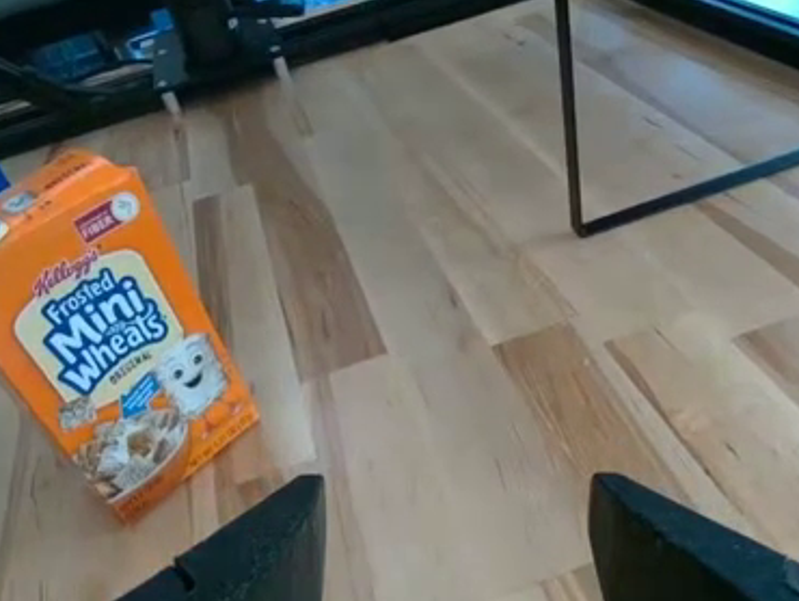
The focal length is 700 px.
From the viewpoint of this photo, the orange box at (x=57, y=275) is 23.2 cm away.
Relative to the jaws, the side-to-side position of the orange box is 12.5 cm left.
